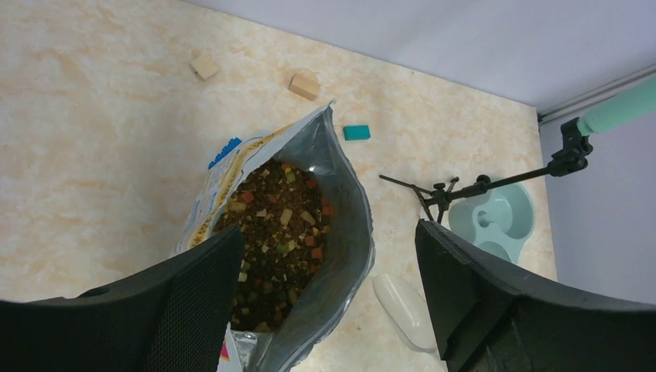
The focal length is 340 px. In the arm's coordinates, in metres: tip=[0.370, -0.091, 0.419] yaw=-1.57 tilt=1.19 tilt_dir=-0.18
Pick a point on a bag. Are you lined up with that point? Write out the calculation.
Bag: pixel (302, 145)
Spot straight below the gripper: (225, 266)
Offset right in the picture ≈ 0.034 m
Offset up in the picture ≈ 0.104 m
Picture right, in the arm's axes = (cos(yaw), sin(yaw)) = (cos(-1.57), sin(-1.57)) = (0.001, -1.000)
Picture up, in the arm's axes = (-sin(yaw), cos(yaw)) = (1.000, 0.001)
Move = offset right × picture right + offset up × picture up = 0.034 × (0.001, -1.000) + 0.104 × (1.000, 0.001) = (0.104, -0.034) m
Goal = tip + move = (0.370, -0.091) + (0.104, -0.034) = (0.474, -0.125) m
Length of the move = √(0.104² + (-0.034)²) = 0.109 m
Lined up (within 0.02 m)? 0.109 ≥ 0.02, so no
